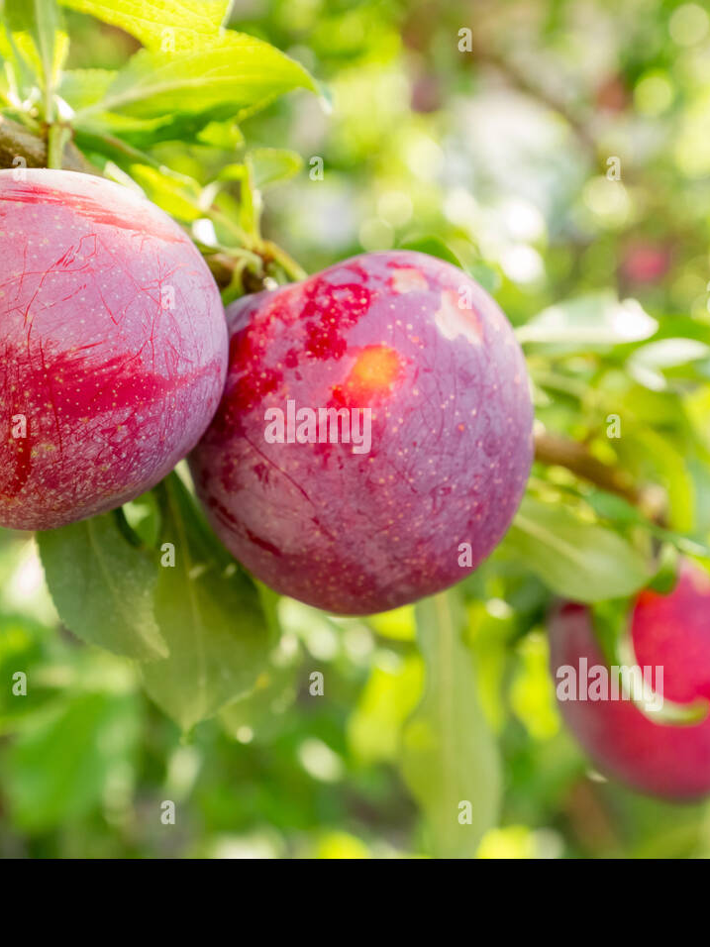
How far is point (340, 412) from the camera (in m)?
0.32
